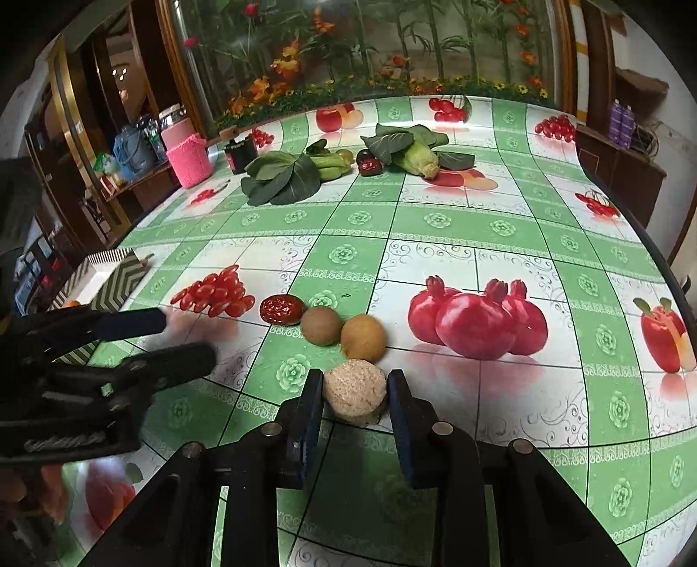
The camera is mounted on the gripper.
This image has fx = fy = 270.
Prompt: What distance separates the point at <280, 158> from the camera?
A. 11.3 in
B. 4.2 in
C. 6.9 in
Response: A

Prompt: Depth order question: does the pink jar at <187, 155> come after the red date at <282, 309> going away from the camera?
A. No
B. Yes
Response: B

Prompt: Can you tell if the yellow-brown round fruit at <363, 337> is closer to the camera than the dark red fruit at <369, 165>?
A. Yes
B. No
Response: A

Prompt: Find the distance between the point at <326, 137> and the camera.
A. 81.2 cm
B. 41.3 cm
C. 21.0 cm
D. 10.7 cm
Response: B

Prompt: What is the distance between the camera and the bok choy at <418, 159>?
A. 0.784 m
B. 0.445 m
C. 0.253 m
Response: C

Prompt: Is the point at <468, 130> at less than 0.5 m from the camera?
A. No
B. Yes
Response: B

